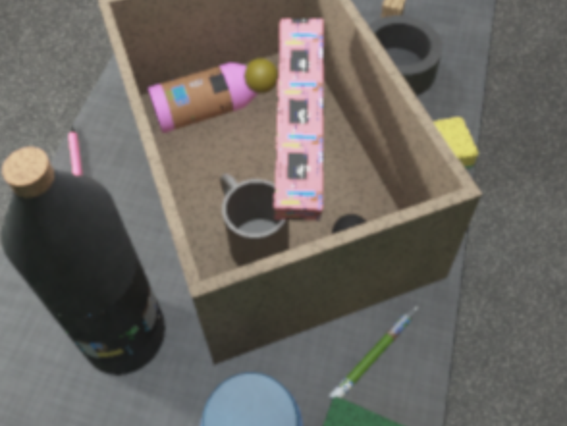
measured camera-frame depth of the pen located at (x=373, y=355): 67.7 cm
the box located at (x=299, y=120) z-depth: 64.8 cm
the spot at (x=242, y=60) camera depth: 87.2 cm
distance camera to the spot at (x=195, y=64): 84.5 cm
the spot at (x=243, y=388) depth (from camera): 56.4 cm
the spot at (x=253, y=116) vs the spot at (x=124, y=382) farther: The spot at (x=253, y=116)
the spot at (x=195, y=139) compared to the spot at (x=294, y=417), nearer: The spot at (x=294, y=417)
